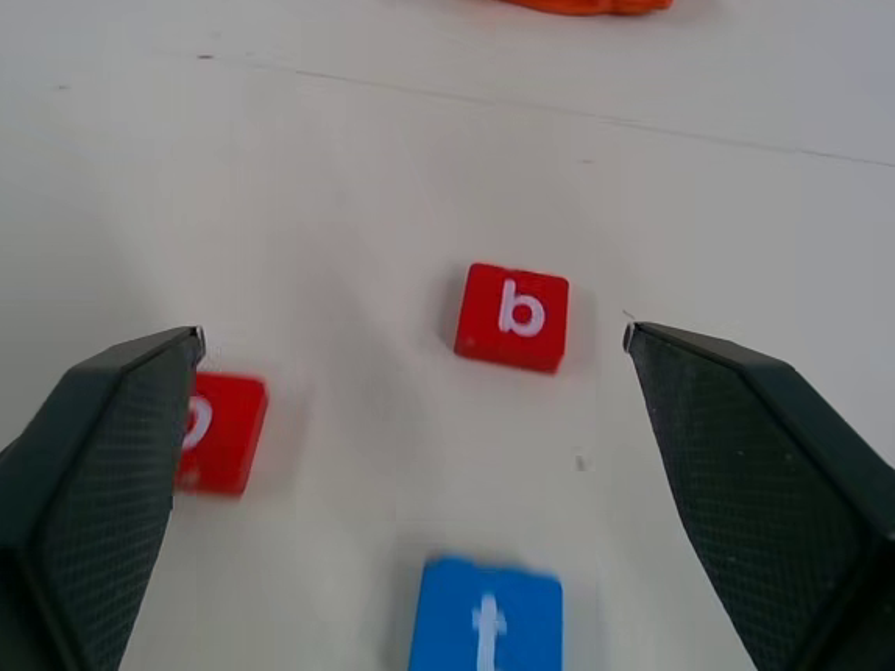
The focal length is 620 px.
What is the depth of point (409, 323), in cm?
19.6
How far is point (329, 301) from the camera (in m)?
0.200
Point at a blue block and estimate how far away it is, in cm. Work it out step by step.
Position in the image: (484, 617)
Edge pixels: (417, 614), (562, 614)
Size in the image = 562 - 417 = 145 px
Actual size: about 3.2 cm
Depth = focal length * actual size / size in the image = 620 * 3.2 / 145 = 13.7 cm
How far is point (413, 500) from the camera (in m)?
0.164
